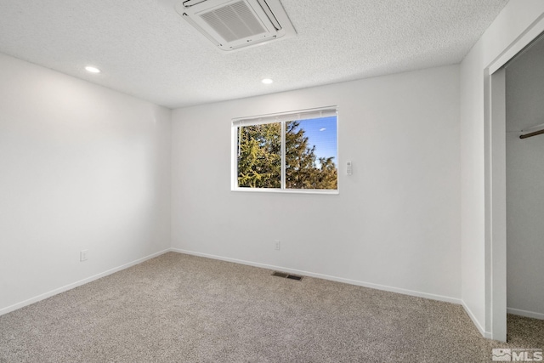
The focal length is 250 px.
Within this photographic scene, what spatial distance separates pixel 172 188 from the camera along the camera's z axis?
4.20 metres

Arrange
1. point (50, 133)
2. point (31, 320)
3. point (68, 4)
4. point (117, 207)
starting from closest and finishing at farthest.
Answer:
point (68, 4), point (31, 320), point (50, 133), point (117, 207)

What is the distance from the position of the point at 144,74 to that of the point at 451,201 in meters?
3.56

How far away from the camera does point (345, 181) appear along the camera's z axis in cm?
297

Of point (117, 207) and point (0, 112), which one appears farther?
point (117, 207)

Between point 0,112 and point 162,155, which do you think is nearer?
point 0,112

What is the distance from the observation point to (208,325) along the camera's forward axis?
213cm

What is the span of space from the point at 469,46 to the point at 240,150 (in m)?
2.87

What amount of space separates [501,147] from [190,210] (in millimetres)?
3831

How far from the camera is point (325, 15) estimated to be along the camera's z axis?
5.72 ft

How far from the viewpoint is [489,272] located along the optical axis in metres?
1.93

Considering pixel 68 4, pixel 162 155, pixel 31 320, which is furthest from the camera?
pixel 162 155

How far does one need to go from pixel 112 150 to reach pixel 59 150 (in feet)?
2.00

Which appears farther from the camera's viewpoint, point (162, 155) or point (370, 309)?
point (162, 155)

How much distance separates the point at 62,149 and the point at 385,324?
3746mm

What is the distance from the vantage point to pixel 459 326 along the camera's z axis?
6.90 ft

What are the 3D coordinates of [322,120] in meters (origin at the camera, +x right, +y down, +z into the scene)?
(0.67, -0.81, 3.24)

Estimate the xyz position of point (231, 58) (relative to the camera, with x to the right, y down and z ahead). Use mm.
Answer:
(-391, -1195, 2383)

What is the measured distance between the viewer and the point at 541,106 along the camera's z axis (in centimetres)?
216

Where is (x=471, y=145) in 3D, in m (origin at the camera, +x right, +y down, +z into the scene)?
(1.80, -0.32, 2.22)

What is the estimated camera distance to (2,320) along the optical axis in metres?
2.17

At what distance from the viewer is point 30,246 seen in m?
2.49

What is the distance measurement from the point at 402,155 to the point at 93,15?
2997mm
